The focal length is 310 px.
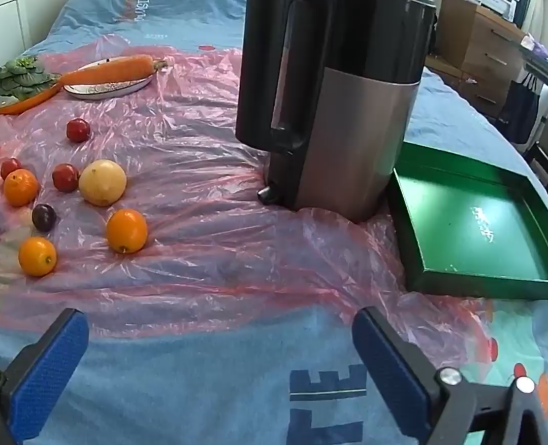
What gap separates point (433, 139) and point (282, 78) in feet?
1.14

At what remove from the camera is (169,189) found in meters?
0.31

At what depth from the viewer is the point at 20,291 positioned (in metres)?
0.20

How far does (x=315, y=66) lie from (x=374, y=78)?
0.05m

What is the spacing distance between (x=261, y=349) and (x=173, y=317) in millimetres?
71

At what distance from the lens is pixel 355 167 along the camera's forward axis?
0.28m

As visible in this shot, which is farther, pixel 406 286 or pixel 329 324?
pixel 406 286

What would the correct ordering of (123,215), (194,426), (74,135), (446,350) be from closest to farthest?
(194,426) < (446,350) < (123,215) < (74,135)

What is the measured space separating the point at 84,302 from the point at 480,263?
0.40m

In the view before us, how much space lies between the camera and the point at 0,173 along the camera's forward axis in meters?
0.28

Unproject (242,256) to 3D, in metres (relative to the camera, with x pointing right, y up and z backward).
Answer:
(-0.027, -0.029, -0.262)

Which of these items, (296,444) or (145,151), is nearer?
(296,444)

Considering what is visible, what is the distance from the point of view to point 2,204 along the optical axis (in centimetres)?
26.7

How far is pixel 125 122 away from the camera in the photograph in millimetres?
385

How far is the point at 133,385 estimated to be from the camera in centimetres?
17.9

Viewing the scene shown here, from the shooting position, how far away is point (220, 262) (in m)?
0.26

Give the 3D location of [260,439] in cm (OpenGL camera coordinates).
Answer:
(-0.3, -14.6, -17.4)

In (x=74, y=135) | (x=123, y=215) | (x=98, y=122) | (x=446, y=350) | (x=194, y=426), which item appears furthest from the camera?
(x=98, y=122)

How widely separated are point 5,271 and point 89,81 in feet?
1.33

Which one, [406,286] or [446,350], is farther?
[406,286]

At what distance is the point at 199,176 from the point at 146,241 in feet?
0.33

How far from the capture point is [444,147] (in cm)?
46.6

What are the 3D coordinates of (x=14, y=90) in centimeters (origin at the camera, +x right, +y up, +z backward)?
(-48.4, 25.9, -40.4)
